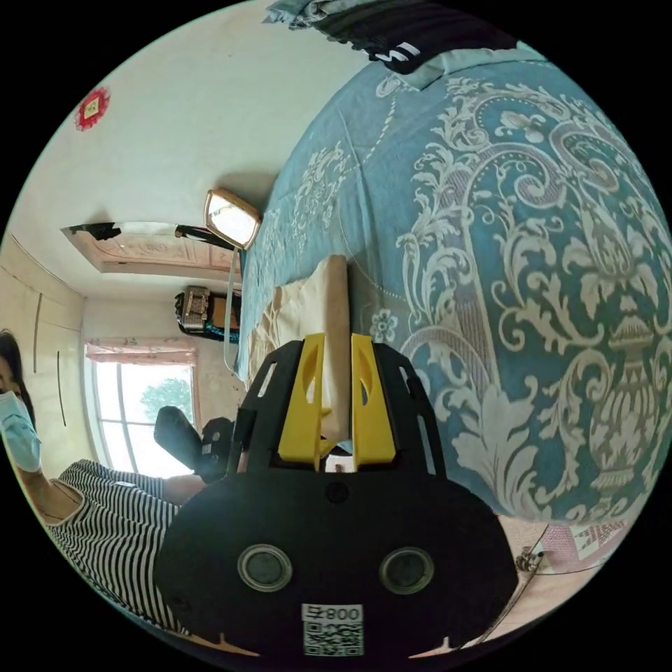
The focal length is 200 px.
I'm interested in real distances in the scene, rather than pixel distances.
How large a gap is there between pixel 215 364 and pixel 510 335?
3.937 metres

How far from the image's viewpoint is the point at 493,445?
0.365 ft

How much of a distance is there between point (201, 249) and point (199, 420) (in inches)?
117.14

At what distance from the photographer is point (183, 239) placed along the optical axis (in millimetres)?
1359

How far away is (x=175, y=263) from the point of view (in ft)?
5.914

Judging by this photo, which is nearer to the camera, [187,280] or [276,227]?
[276,227]

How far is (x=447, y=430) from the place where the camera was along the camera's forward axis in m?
0.151

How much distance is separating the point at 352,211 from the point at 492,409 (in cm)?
34.7

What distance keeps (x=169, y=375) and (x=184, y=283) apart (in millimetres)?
1778

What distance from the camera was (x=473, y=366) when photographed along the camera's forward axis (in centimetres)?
14.0

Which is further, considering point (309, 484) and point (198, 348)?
point (198, 348)

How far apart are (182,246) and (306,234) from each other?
6.384 feet

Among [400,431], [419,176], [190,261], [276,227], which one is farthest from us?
[190,261]

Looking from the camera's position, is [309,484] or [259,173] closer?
[309,484]

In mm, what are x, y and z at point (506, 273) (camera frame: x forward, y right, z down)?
(118, 134, -55)

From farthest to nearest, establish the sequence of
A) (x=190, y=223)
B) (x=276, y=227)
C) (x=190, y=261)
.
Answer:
(x=190, y=261) > (x=190, y=223) > (x=276, y=227)

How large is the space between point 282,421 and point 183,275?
284.3cm

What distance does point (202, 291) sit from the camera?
7.616ft

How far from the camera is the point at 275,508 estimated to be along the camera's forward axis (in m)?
0.039

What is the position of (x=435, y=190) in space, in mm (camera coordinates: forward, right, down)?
(168, 109, -172)

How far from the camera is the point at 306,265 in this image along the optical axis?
0.442 metres

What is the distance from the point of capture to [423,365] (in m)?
0.185

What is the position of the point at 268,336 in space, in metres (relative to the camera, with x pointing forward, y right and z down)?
(0.593, -0.223, -0.017)
